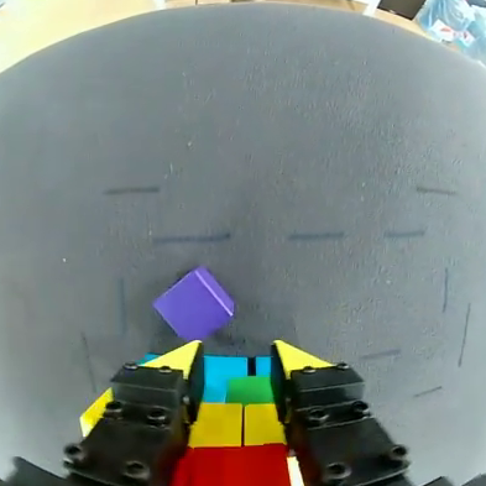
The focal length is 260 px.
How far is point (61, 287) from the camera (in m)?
0.156
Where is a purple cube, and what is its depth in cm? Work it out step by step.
Pixel: (193, 304)
Endpoints: (176, 282), (215, 331)
Size in pixels = sqrt((215 - 176)^2 + (331 - 282)^2) = 63 px
Actual size ≈ 3.1 cm
Depth = focal length * actual size / size in pixels = 260 * 3.1 / 63 = 12.8 cm
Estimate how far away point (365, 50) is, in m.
0.153
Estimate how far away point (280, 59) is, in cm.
15.4
